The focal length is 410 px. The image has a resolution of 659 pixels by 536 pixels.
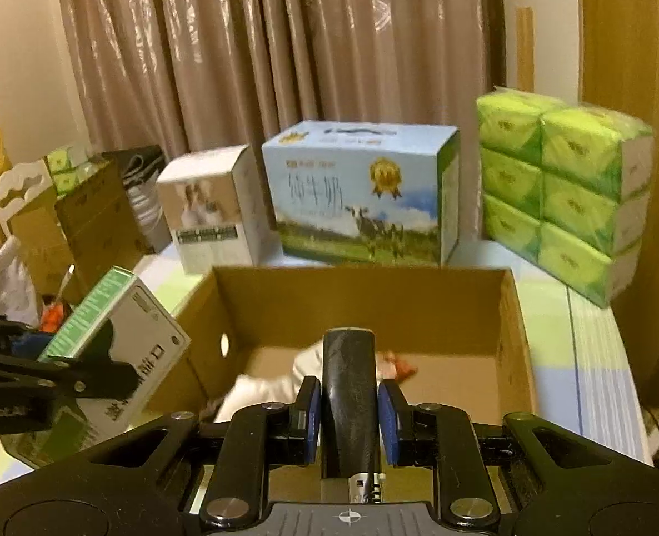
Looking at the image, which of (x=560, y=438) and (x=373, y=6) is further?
(x=373, y=6)

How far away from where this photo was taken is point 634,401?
36.2 centimetres

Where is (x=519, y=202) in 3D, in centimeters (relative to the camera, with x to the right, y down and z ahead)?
(28.5, -10.1, 57.9)

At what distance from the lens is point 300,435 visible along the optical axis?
0.094 meters

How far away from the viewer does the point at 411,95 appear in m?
1.320

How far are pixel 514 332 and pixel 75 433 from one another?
1.207 ft

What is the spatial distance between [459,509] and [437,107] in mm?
1485

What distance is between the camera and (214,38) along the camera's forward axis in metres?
1.384

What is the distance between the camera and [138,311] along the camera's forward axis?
0.285 metres

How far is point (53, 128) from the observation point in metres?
1.643

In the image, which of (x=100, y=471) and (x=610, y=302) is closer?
(x=100, y=471)

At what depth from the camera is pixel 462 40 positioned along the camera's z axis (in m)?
1.180

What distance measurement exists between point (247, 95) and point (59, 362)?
1.432 meters

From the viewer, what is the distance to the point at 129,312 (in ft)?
0.915

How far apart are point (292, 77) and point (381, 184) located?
1022mm

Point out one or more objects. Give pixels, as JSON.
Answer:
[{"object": "cardboard box", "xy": [512, 338]}]

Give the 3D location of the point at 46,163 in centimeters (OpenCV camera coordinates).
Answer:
(-111.5, -42.5, 133.4)

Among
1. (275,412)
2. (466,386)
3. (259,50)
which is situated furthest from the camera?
(259,50)
